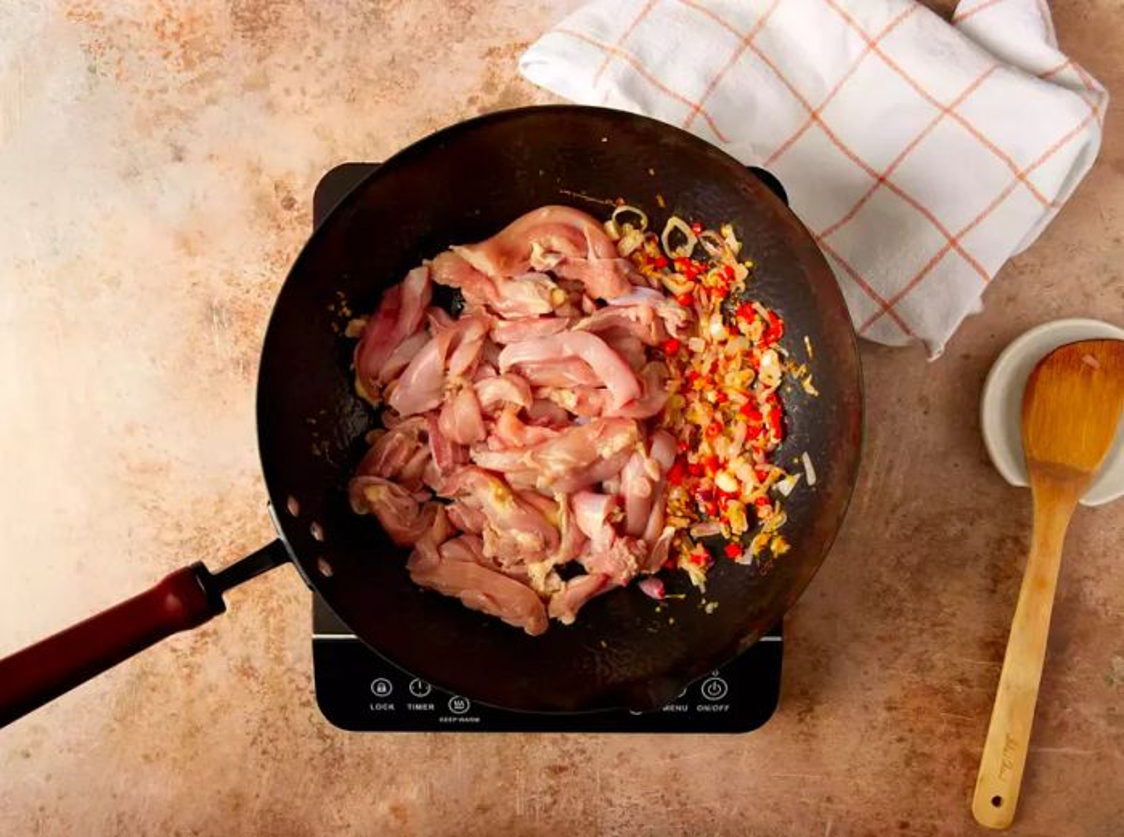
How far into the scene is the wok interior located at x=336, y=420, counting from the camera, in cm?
82.6 centimetres
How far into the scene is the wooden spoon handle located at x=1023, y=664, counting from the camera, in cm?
85.1 centimetres
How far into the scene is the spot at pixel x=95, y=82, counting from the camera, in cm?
89.0 centimetres
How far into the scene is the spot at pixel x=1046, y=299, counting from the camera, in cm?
88.7 centimetres
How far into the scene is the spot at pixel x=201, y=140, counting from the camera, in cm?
88.8 centimetres
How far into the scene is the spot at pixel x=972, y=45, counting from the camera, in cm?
85.5 centimetres
